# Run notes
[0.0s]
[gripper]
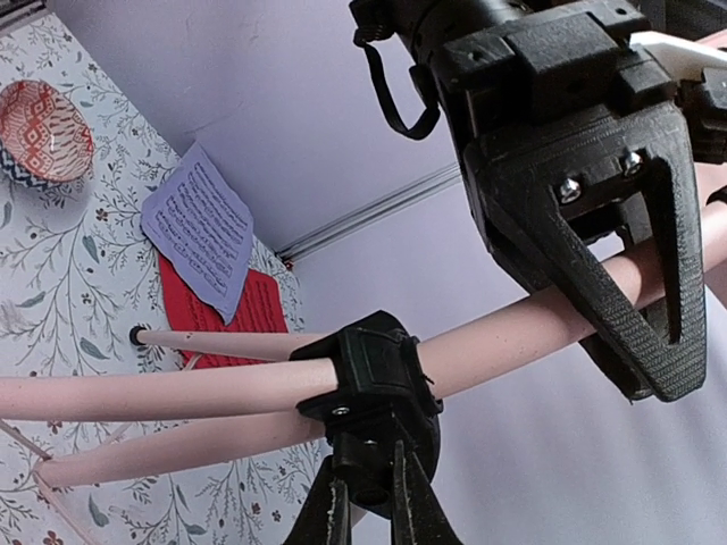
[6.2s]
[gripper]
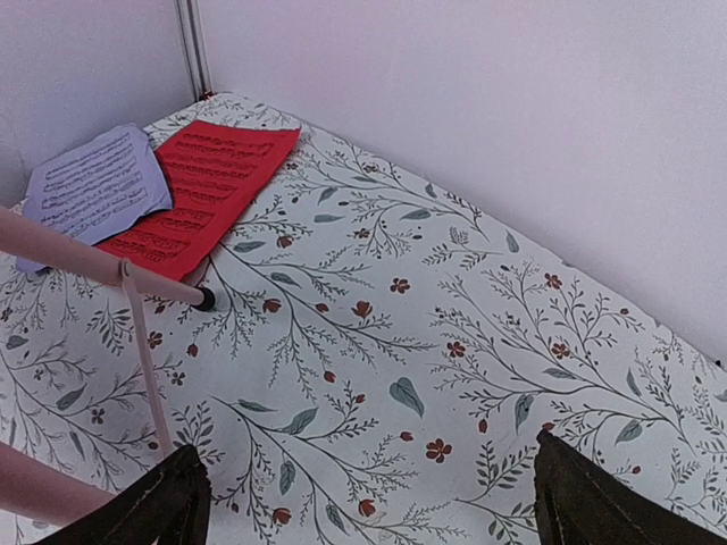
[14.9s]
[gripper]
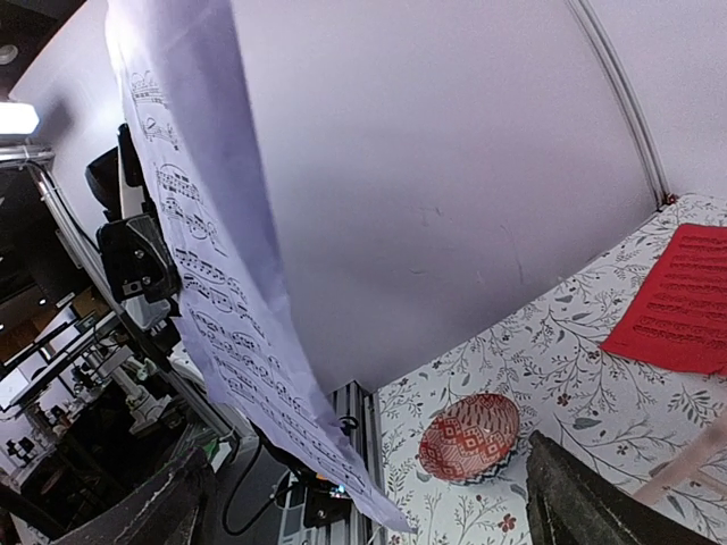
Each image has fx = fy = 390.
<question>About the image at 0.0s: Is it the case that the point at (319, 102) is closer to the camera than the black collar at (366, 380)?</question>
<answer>no</answer>
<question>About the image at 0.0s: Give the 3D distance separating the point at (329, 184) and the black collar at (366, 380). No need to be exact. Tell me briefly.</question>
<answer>Roughly 72 cm in a straight line.</answer>
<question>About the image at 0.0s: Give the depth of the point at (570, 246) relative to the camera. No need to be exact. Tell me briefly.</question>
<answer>The depth is 9 cm.</answer>
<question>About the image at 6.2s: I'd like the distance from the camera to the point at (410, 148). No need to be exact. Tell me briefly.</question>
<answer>Estimated at 43 cm.</answer>
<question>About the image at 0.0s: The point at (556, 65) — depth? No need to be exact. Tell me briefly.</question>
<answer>I'd say 7 cm.</answer>
